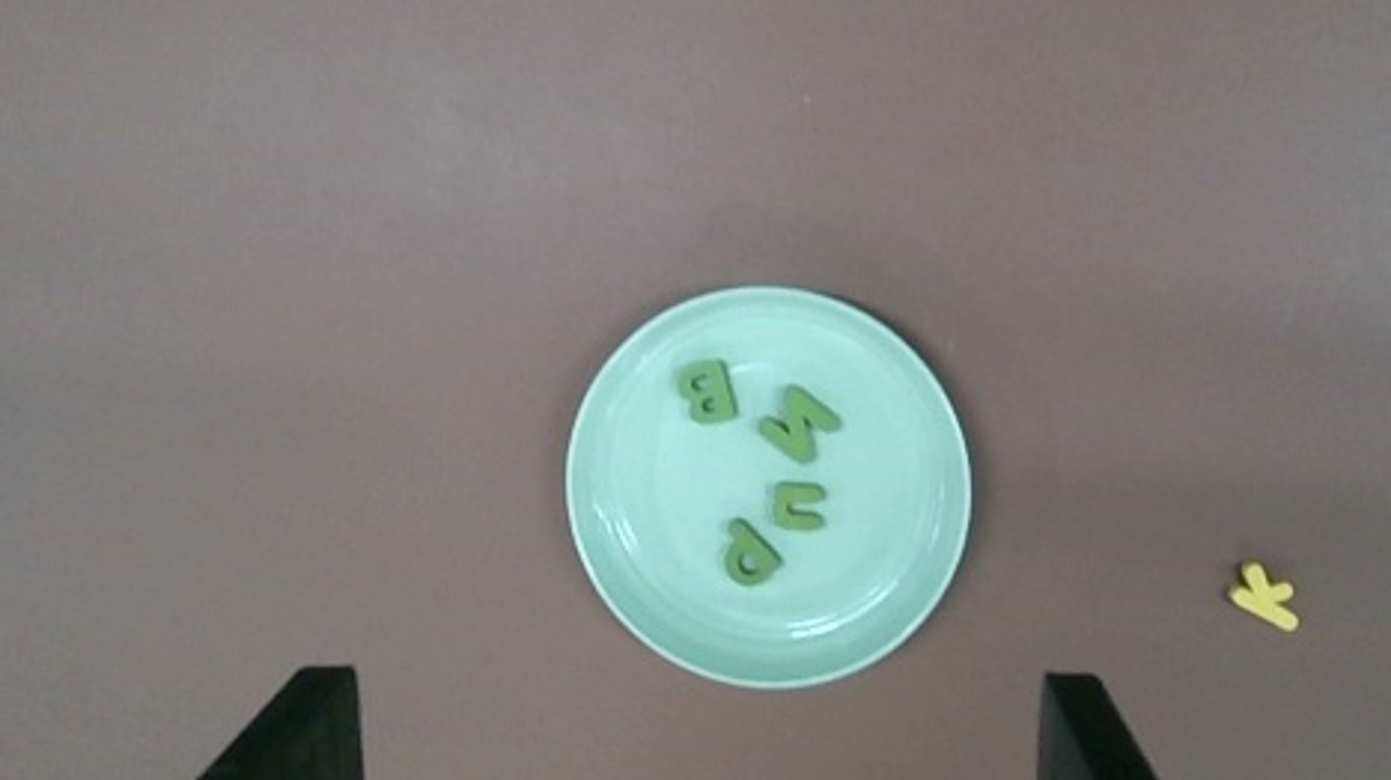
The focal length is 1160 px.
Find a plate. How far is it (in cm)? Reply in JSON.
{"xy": [766, 474], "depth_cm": 58.9}
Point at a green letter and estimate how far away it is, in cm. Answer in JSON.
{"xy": [805, 409], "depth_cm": 57.9}
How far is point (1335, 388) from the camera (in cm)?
55.9
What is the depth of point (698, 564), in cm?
59.6
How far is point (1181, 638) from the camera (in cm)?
57.5
